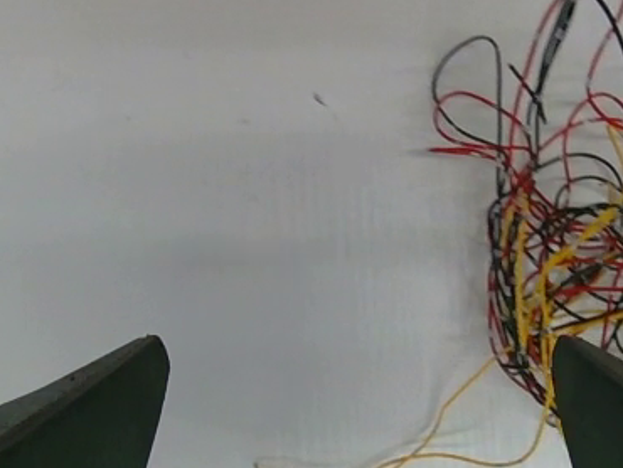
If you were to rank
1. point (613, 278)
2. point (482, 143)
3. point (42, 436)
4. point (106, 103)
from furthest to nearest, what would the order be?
point (106, 103) → point (482, 143) → point (613, 278) → point (42, 436)

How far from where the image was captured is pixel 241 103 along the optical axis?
28.9 cm

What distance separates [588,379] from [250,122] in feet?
0.658

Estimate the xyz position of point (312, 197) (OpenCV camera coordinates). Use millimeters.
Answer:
(-2, -15, 284)

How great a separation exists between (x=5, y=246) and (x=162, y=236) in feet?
0.237

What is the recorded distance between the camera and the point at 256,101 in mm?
288

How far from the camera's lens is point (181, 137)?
0.292 metres

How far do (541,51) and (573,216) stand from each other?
70mm

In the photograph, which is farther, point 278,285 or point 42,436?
point 278,285

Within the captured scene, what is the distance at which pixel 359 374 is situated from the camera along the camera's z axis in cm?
28.0

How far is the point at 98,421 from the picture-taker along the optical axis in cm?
11.3

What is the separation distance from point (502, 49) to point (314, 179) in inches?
3.80

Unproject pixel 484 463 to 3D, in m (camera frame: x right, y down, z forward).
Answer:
(0.072, 0.098, 0.270)

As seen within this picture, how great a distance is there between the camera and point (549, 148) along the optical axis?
0.271 m

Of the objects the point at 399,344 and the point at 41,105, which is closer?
the point at 399,344

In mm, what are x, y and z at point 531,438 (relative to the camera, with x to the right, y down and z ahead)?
(93, 88, 271)

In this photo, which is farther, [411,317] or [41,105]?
[41,105]

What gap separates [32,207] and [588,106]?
0.805 feet

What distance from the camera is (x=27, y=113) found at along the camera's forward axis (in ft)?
0.989

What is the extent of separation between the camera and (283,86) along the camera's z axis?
0.940ft

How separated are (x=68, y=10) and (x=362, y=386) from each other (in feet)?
0.685

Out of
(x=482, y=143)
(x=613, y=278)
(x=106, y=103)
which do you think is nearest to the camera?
(x=613, y=278)

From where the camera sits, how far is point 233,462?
286mm
